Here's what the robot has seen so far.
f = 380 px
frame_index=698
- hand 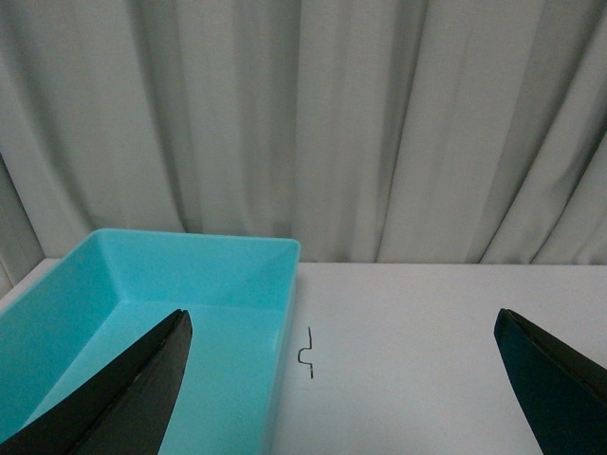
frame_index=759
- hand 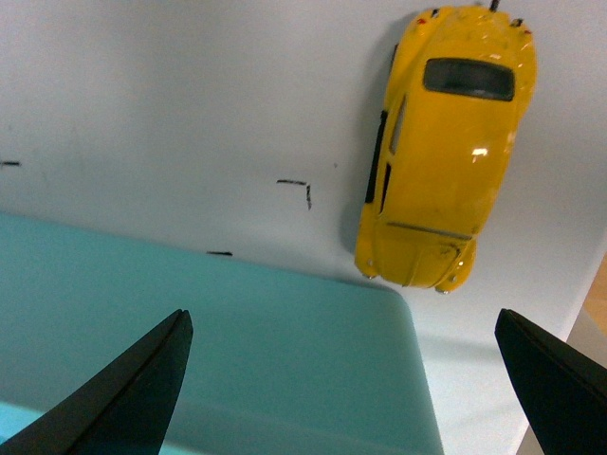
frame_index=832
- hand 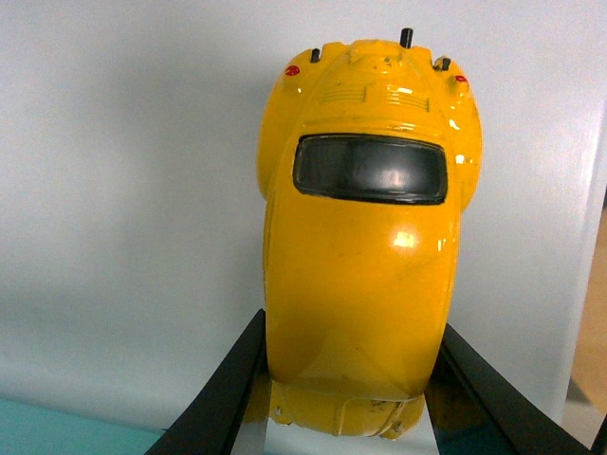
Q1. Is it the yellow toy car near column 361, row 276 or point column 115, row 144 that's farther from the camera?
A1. Point column 115, row 144.

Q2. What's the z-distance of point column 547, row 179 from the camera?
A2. About 12.9 centimetres.

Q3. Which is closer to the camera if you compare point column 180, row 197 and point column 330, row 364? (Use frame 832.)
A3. Point column 330, row 364.

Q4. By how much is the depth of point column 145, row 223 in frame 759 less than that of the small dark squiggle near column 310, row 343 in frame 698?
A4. 23.0 centimetres.

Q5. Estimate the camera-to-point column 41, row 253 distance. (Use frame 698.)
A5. About 54.3 centimetres.

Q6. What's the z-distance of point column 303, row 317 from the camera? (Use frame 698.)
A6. About 46.3 centimetres.

